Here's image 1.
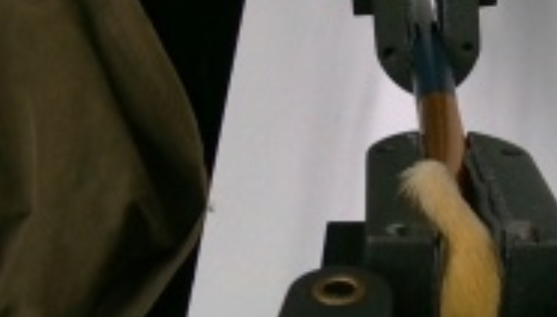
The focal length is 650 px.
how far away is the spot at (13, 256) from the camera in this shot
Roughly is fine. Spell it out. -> Thirty-four centimetres
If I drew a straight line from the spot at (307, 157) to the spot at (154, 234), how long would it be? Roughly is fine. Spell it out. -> Fourteen centimetres
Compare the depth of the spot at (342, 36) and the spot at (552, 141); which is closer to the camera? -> The spot at (552, 141)
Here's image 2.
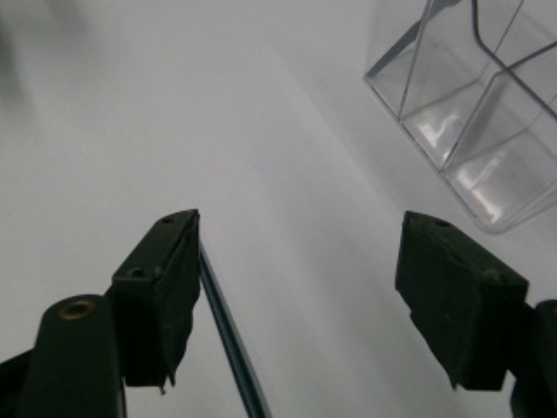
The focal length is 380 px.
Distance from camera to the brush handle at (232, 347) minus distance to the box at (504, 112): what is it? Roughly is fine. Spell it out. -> Five centimetres
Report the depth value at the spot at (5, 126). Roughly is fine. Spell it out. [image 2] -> Twenty-eight centimetres
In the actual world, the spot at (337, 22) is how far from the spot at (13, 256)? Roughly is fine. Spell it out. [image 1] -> Twenty centimetres
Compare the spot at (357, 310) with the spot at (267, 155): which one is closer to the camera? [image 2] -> The spot at (357, 310)
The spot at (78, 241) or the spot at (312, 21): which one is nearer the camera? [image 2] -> The spot at (78, 241)
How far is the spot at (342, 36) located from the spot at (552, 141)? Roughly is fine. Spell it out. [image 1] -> Nine centimetres
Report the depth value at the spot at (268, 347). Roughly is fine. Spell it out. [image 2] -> Nineteen centimetres
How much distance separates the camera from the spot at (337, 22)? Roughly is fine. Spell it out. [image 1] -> Twenty-six centimetres
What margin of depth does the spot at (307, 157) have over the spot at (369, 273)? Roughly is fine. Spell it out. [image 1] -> Seventeen centimetres
